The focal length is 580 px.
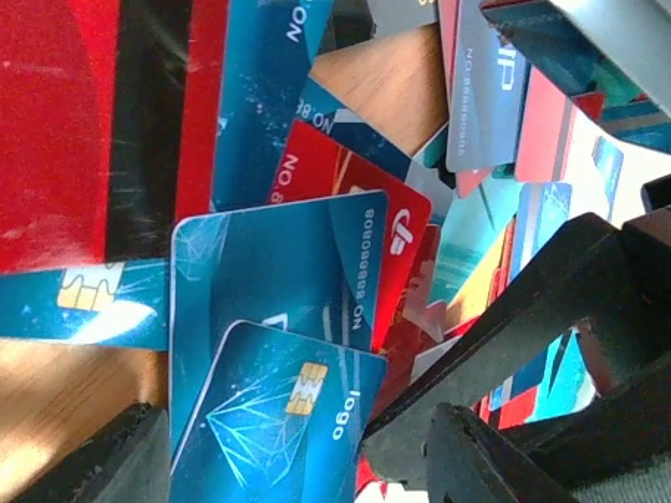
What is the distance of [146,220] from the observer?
82 mm

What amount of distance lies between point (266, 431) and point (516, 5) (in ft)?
0.294

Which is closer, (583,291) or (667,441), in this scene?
(667,441)

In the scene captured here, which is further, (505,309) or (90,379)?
(505,309)

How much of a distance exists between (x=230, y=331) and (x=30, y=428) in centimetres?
3.4

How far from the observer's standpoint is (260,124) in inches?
3.68

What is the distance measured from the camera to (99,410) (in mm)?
87

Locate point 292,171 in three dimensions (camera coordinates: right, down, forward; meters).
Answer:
(-0.008, -0.014, 0.102)

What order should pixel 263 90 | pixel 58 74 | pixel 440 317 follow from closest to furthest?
pixel 58 74
pixel 263 90
pixel 440 317

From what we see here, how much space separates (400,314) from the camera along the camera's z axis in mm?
142

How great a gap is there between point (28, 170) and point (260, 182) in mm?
38

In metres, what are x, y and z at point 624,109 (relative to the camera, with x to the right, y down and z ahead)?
(0.051, -0.025, 0.105)

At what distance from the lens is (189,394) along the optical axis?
3.76 inches

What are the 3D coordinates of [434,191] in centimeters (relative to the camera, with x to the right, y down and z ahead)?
(2.5, -1.6, 15.0)

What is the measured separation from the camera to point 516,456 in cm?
7.6

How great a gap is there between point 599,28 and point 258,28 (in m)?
0.050

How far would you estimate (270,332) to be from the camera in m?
0.106

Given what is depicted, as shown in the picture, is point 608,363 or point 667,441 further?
point 608,363

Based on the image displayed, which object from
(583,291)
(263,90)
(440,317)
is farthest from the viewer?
(440,317)

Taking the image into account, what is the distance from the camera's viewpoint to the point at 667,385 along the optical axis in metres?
0.087

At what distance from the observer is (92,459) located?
71mm

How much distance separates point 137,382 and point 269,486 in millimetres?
40

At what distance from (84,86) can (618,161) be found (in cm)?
29.1
